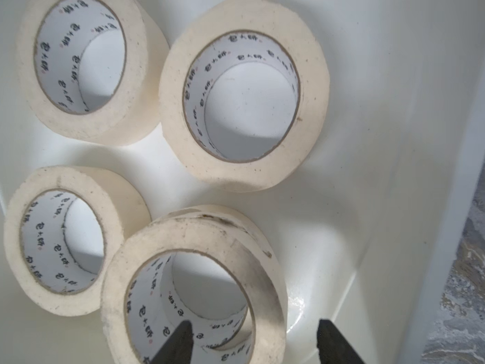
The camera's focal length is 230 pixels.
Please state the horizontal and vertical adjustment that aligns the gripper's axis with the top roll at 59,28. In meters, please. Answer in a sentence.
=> To center the top roll at 59,28 on the tool axis, the gripper moves 0.163 meters left and 0.122 meters up.
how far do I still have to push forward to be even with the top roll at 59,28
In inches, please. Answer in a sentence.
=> The gripper's remaining advance to be level with the top roll at 59,28 is 6.5 inches.
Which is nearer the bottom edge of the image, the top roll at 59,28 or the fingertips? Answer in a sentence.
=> The fingertips are nearer the bottom of the image than the top roll at 59,28.
